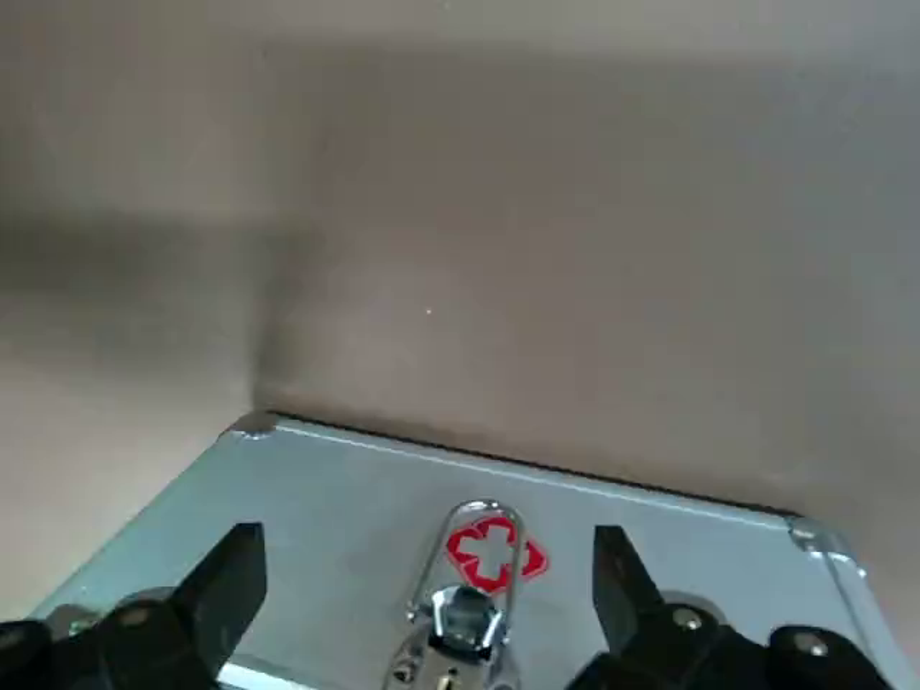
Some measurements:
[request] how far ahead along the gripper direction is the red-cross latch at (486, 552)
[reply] 26mm
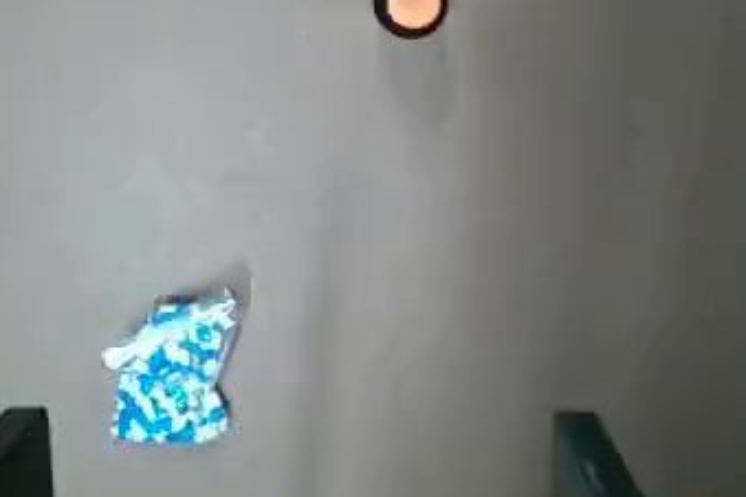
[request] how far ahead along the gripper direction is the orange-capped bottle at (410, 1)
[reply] 336mm
